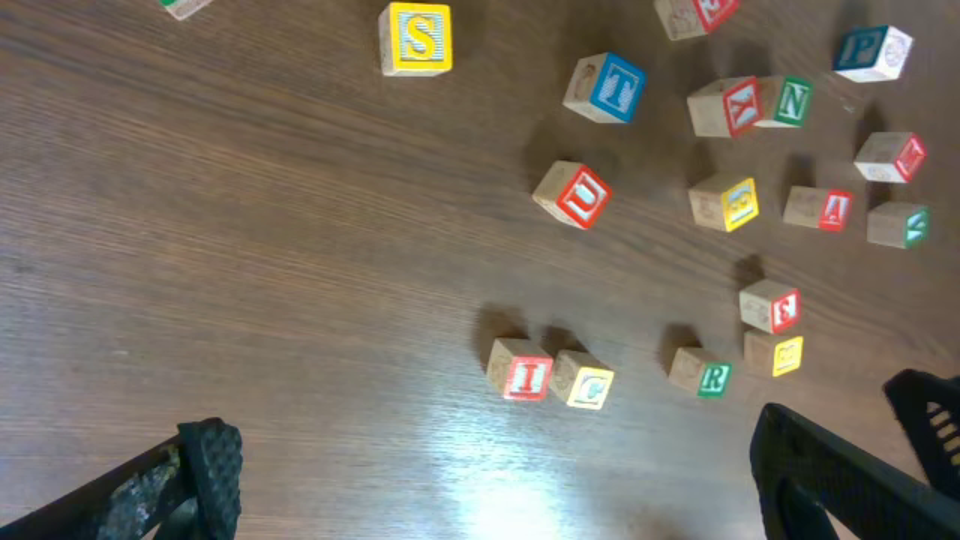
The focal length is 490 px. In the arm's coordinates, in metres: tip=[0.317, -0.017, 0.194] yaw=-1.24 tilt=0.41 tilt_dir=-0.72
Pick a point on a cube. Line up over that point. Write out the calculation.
Cube: at (608, 81)
Going straight down, the gripper lands at: (352, 243)
Error right in the picture ~ 0.145 m
Error up in the picture ~ 0.092 m
Picture right, in the arm's axes = (cos(yaw), sin(yaw)) = (cos(-1.24), sin(-1.24)) = (0.325, -0.946)
Picture up, in the arm's axes = (-sin(yaw), cos(yaw)) = (0.946, 0.325)
Move = error right * picture right + error up * picture up = 0.145 * (0.325, -0.946) + 0.092 * (0.946, 0.325) = (0.134, -0.107) m
Goal = tip + move = (0.317, -0.017) + (0.134, -0.107) = (0.451, -0.124) m
Length of the move = sqrt(0.134**2 + (-0.107)**2) = 0.171 m
Already lined up (within 0.02 m)? 0.171 >= 0.02, so no
